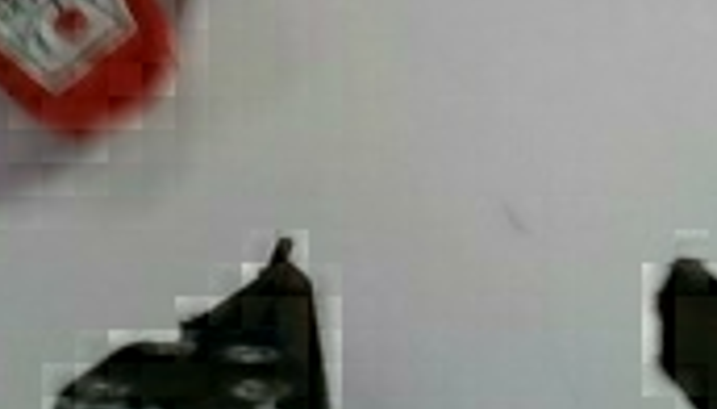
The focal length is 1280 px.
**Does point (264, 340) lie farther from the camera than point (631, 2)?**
No.

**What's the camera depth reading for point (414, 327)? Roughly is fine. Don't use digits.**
Fifty-six centimetres.

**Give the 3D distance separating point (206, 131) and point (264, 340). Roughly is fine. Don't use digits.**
Forty-one centimetres.

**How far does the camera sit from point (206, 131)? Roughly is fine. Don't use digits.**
Fifty-four centimetres.

